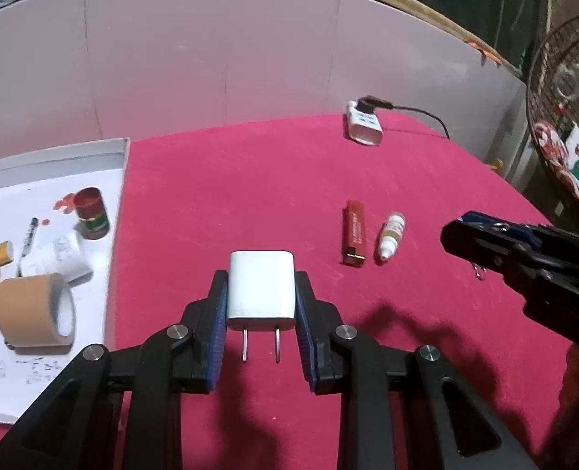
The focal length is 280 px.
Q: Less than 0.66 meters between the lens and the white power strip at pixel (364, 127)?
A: yes
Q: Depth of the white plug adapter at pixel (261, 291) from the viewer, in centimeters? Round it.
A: approx. 10 centimeters
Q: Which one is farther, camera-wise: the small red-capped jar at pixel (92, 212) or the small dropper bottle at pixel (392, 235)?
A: the small dropper bottle
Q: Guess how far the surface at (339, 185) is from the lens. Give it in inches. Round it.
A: approx. 13 inches
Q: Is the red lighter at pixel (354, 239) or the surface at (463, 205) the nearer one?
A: the red lighter at pixel (354, 239)
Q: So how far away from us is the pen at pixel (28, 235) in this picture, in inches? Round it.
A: approx. 7 inches
